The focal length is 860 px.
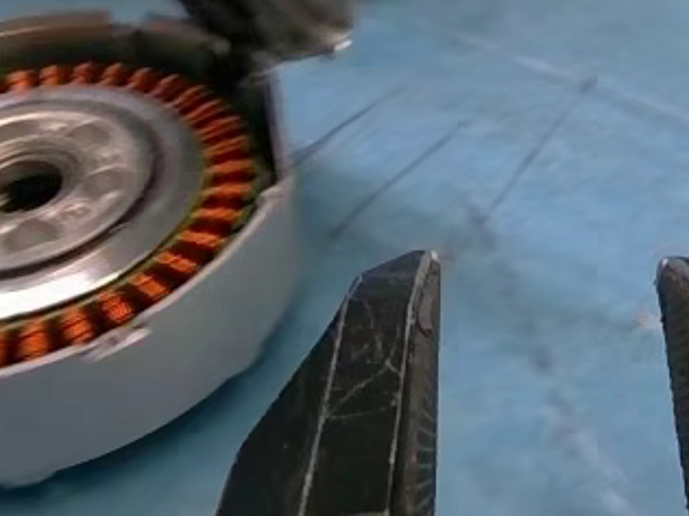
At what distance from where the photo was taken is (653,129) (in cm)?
18.5

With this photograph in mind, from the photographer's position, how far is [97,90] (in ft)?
0.55

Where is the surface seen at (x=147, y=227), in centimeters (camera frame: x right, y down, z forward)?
(-3.1, -0.5, 14.1)

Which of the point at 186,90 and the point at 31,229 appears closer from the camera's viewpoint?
the point at 31,229

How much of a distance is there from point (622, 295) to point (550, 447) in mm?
35

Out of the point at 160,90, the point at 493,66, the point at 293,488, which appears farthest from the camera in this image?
the point at 493,66

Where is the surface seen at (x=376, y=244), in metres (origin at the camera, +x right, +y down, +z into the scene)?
(0.007, -0.003, 0.172)

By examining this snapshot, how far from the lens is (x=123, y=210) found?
14.3 cm

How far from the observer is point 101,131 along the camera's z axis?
15.8cm

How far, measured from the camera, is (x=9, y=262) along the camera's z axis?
0.456 feet

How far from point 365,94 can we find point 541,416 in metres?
0.10

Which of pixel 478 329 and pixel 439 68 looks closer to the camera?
pixel 478 329

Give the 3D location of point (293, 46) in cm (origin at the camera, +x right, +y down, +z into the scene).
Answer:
(-0.8, -3.6, 14.4)

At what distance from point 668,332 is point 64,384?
0.08m

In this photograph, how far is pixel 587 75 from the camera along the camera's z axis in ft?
0.66

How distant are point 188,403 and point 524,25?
13.4cm

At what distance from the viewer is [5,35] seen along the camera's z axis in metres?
0.18

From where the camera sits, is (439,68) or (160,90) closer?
(160,90)

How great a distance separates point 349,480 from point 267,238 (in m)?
0.08

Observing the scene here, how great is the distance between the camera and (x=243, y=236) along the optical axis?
13.3 cm

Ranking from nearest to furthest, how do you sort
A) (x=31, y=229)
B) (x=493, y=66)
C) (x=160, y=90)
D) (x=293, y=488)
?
(x=293, y=488) < (x=31, y=229) < (x=160, y=90) < (x=493, y=66)

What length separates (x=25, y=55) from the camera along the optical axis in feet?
0.58

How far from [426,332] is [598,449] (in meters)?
0.07
